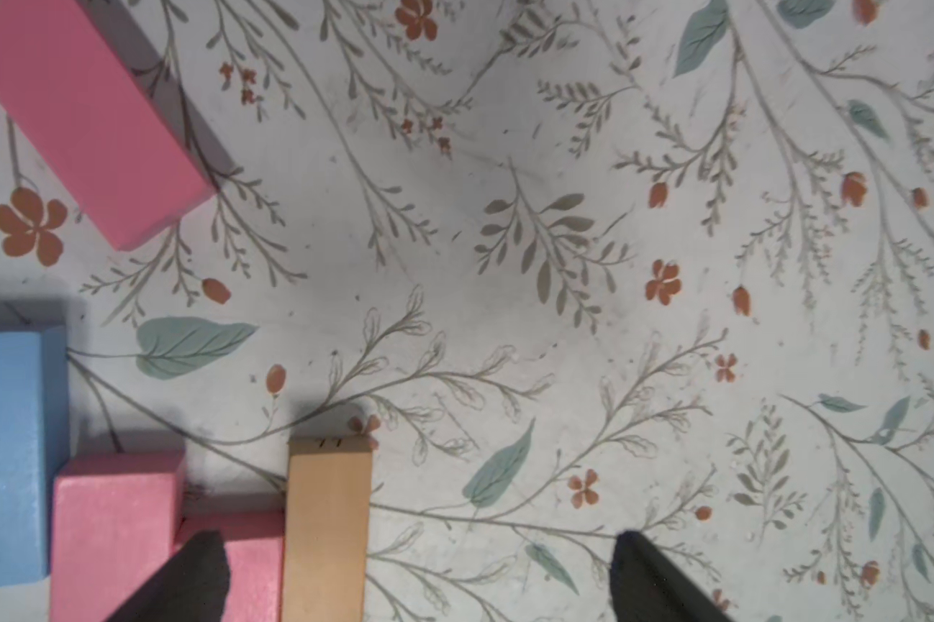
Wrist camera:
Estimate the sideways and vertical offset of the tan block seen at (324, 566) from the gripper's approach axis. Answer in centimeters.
Left 2.7cm; down 4.6cm
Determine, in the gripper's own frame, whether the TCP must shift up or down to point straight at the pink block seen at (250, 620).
Down
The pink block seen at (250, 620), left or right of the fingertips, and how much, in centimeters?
Left 4.7cm
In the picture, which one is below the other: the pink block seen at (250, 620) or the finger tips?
The pink block seen at (250, 620)
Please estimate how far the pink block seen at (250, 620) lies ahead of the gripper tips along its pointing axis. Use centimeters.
1.9cm
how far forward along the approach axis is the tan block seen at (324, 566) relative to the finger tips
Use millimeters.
28mm
